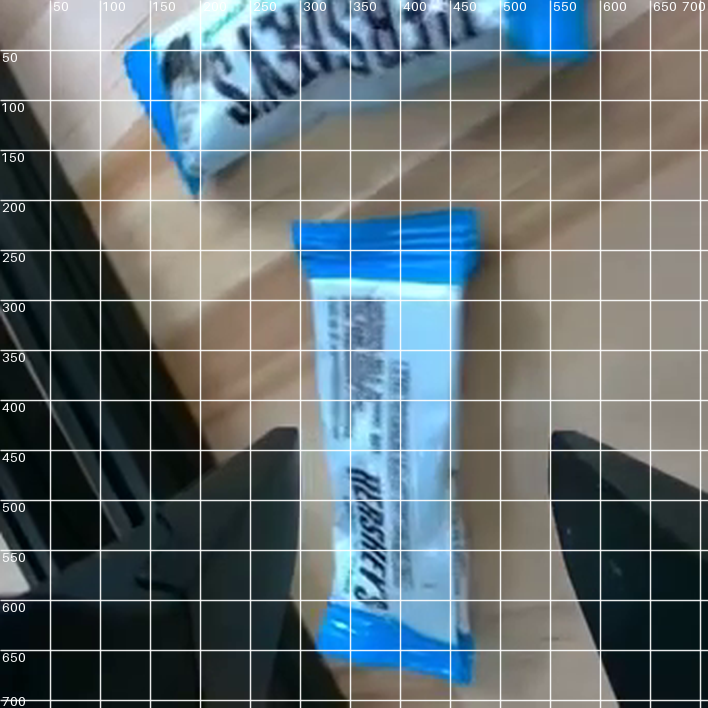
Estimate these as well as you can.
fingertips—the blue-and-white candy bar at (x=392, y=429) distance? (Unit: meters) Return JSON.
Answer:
{"answer_m": 0.018}
